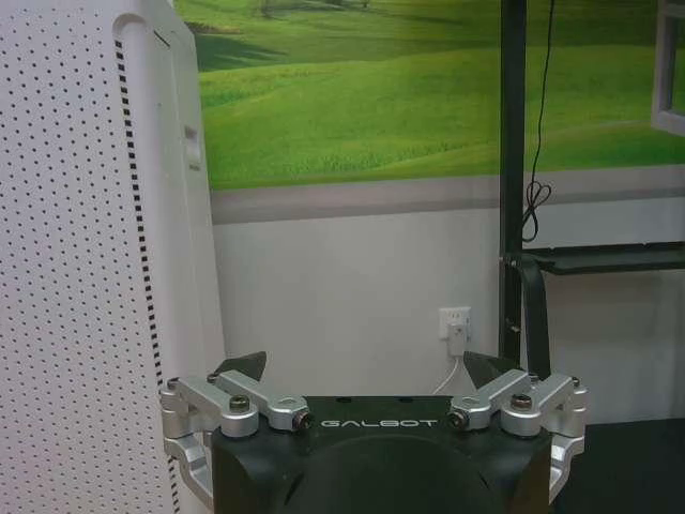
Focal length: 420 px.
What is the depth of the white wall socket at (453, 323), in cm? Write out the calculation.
True span ≈ 8.2 cm
Endpoints: (439, 323), (470, 323)
Span in the image = 470 - 439 = 31 px
Depth = focal length · true span / span in the image = 420 · 8.2 / 31 = 111.1 cm
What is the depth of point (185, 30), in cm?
74.1
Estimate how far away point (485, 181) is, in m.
1.081
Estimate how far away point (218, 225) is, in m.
1.066
